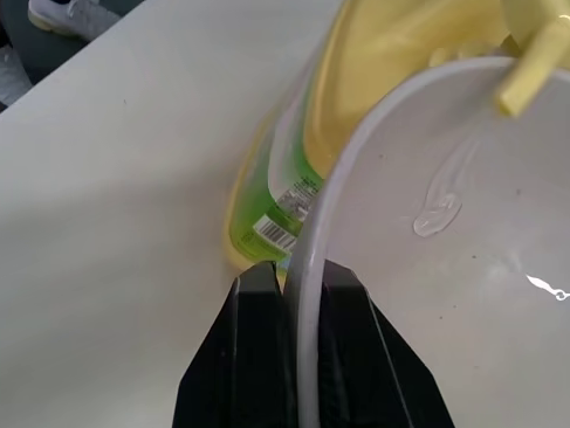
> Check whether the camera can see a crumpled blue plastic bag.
nope
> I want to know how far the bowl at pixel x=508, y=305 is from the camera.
about 14.5 cm
